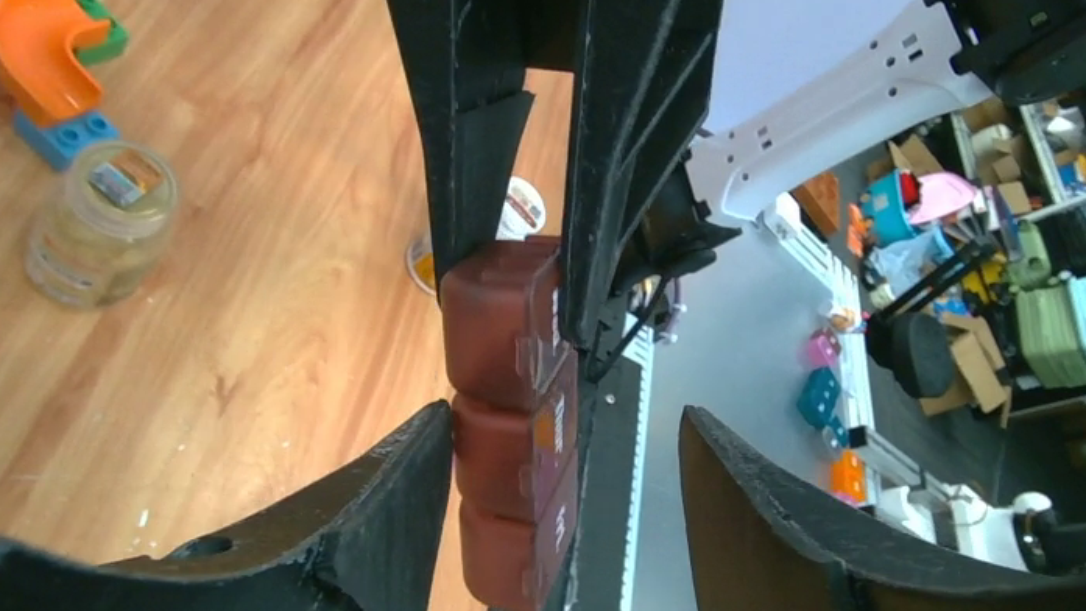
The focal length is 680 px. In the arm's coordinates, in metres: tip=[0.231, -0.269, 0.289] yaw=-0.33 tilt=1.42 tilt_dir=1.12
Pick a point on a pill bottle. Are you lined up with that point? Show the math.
Pill bottle: pixel (98, 240)
Going straight down, the gripper lands at: (561, 414)
Gap right in the picture ≈ -0.095 m
Gap up in the picture ≈ 0.112 m
Picture right, in the arm's axes = (cos(yaw), sin(yaw)) = (cos(-0.33), sin(-0.33)) = (0.946, -0.324)
Picture up, in the arm's axes = (-sin(yaw), cos(yaw)) = (0.324, 0.946)
Move = gap right × picture right + gap up × picture up = -0.095 × (0.946, -0.324) + 0.112 × (0.324, 0.946) = (-0.054, 0.137) m
Goal = tip + move = (0.231, -0.269) + (-0.054, 0.137) = (0.177, -0.132) m
Distance to move = √((-0.054)² + 0.137²) = 0.147 m
Lined up (within 0.02 m)? 0.147 ≥ 0.02, so no
